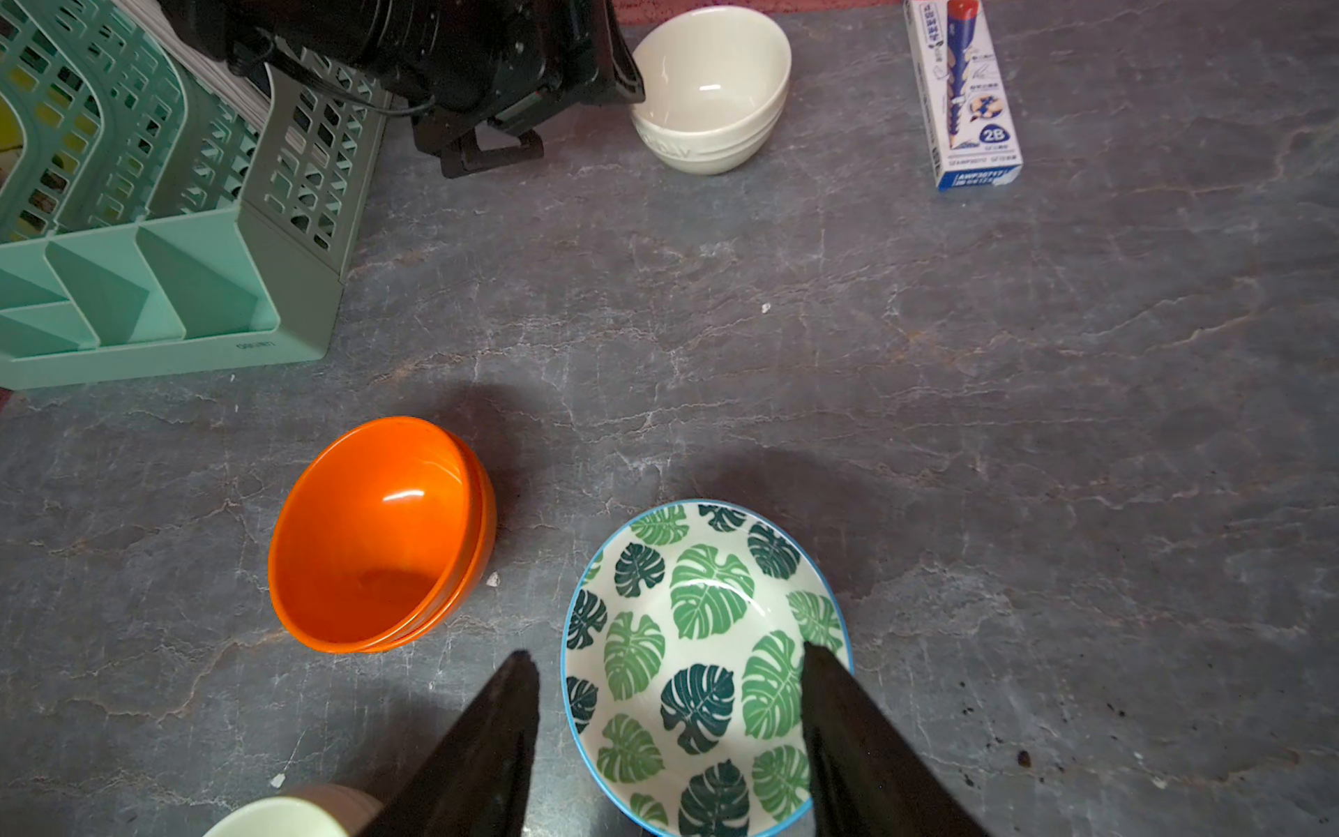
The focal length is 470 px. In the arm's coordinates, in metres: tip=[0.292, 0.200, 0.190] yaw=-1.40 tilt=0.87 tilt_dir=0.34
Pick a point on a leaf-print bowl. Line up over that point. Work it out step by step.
Leaf-print bowl: at (697, 652)
Spot straight below the gripper: (723, 642)
Offset right in the image ~ -0.014 m
Offset up in the image ~ -0.005 m
Image right, in the arm's axes = (cos(yaw), sin(yaw)) = (cos(-1.40), sin(-1.40)) = (0.170, -0.985)
Image up, in the arm's axes = (-sin(yaw), cos(yaw)) = (0.985, 0.170)
Move = offset right * image right + offset up * image up = -0.014 * (0.170, -0.985) + (-0.005) * (0.985, 0.170) = (-0.007, 0.013) m
Target = tip + move = (0.292, 0.200) + (-0.007, 0.013) = (0.285, 0.213) m
Distance to move = sqrt((-0.007)**2 + 0.013**2) = 0.015 m
Already lined up (within 0.02 m)? 0.015 < 0.02, so yes
